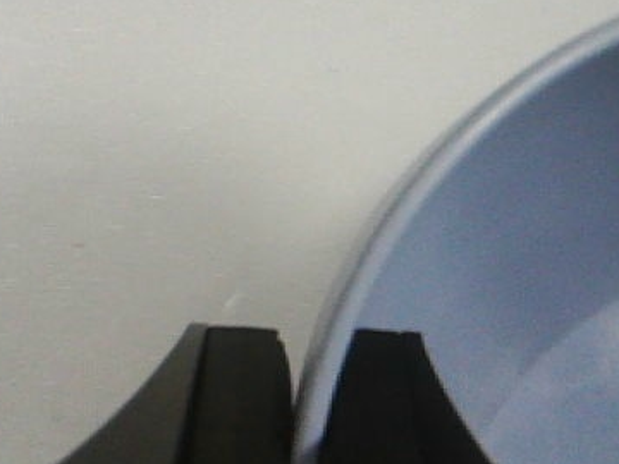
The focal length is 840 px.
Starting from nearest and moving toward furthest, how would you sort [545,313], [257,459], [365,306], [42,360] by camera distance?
[257,459]
[365,306]
[545,313]
[42,360]

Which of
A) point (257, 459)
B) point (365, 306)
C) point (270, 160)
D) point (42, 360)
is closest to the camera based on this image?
point (257, 459)

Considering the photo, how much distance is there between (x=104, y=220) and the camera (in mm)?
286

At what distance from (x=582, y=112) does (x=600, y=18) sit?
0.201m

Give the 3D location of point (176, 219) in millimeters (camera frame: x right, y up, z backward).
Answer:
(-46, 4, -290)

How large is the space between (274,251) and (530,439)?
0.462 feet

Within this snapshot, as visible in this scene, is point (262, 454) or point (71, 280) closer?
point (262, 454)

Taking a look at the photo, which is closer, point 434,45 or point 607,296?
point 607,296

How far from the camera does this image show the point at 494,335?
162 mm

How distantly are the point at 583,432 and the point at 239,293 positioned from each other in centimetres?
14.4

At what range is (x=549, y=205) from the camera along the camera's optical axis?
154 millimetres

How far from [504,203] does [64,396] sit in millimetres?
181

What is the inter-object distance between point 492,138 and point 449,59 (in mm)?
180

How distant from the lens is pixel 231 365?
107 millimetres

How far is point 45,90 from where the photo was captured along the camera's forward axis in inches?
11.33

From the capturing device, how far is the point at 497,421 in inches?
6.58

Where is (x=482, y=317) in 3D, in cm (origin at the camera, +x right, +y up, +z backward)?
(3.2, -1.6, -15.9)

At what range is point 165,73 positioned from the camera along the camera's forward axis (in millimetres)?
296

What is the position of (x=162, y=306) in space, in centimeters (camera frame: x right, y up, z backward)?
(-5.0, -2.5, -28.6)

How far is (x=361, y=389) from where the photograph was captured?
0.330 ft

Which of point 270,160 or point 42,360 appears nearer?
point 42,360

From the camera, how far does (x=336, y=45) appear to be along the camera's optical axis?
12.06 inches

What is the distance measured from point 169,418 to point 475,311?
8.1cm
